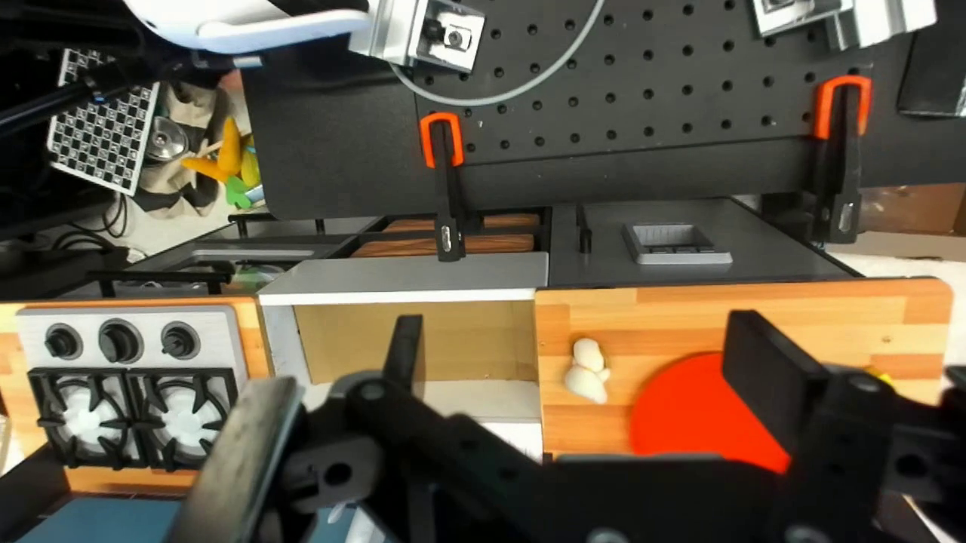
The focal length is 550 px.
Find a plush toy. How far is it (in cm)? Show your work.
Pixel: (588, 372)
Opposite edges: (583, 398), (597, 342)
Size in the image = √((597 - 583)² + (398 - 342)²) = 58 px
True size ≈ 6.4 cm
Distance = focal length · true size / size in the image = 550 · 6.4 / 58 = 60.7 cm
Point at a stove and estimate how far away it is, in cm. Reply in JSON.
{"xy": [136, 392], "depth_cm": 69.3}
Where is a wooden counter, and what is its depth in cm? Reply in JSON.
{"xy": [641, 323], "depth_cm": 58.7}
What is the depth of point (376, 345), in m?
0.752
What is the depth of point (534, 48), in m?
0.399
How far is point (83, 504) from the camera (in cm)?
71.2
